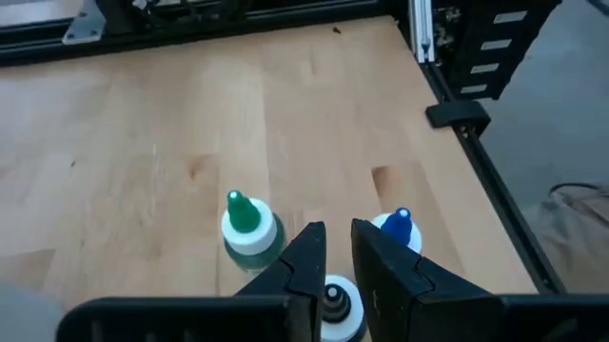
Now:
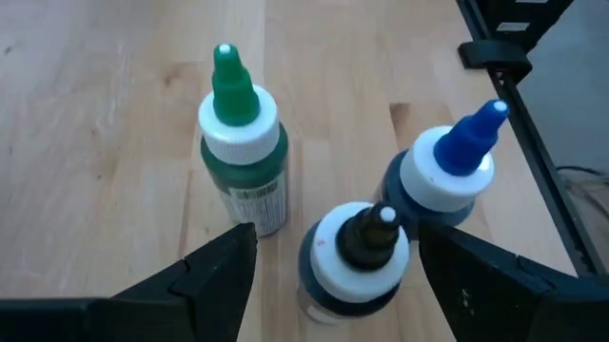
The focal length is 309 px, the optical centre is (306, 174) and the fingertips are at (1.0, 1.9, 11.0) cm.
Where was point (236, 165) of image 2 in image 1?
[250, 255]
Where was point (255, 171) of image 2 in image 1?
[263, 257]
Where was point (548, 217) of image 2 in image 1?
[512, 249]
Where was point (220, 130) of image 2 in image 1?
[236, 237]
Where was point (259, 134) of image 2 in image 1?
[262, 235]
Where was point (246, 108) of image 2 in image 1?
[252, 222]
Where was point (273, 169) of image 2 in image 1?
[275, 251]
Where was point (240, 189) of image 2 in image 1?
[254, 269]
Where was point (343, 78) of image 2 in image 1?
[331, 151]
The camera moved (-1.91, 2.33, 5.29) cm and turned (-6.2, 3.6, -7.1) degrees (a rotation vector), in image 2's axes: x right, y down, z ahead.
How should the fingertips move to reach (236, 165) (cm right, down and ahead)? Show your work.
In image 1: (250, 255)
Lens distortion: small
Without the rotation = (250, 255) rotated by (6.2, -3.6, 7.1) degrees = (224, 212)
Disparity in y = 212 - 165 = 47 px
Pixels from centre = 212 - 174 = 38 px
Depth = (focal length · move down - pixels from centre · move ahead) / disparity = (309 · 2.33 - 38 · 5.29) / 47 = (719.97 - 201.02) / 47 = 518.95 / 47 = 11.0 cm
Right of the camera = (x - centre x) · depth / focal length = (236 - 306) · 11.0 / 309 = -2.5 cm
Down from the camera = (y - centre y) · depth / focal length = (165 - 174) · 11.0 / 309 = -0.3 cm
From the fingertips = (right, down, depth) - fingertips = (-2.5, -0.3, 11.0) - (1.0, 1.9, 11.0) = (-3.5, -2.2, 0.0) cm
Would the fingertips close on that exact spot? no
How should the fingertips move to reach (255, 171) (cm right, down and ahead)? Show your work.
In image 1: (263, 257)
Lens distortion: small
Without the rotation = (263, 257) rotated by (6.2, -3.6, 7.1) degrees = (236, 216)
Disparity in y = 216 - 171 = 45 px
Pixels from centre = 216 - 174 = 42 px
Depth = (focal length · move down - pixels from centre · move ahead) / disparity = (309 · 2.33 - 42 · 5.29) / 45 = (719.97 - 222.18) / 45 = 497.79 / 45 = 11.1 cm
Right of the camera = (x - centre x) · depth / focal length = (255 - 306) · 11.1 / 309 = -1.8 cm
Down from the camera = (y - centre y) · depth / focal length = (171 - 174) · 11.1 / 309 = -0.1 cm
From the fingertips = (right, down, depth) - fingertips = (-1.8, -0.1, 11.1) - (1.0, 1.9, 11.0) = (-2.8, -2.0, 0.1) cm
Would the fingertips close on that exact spot? no
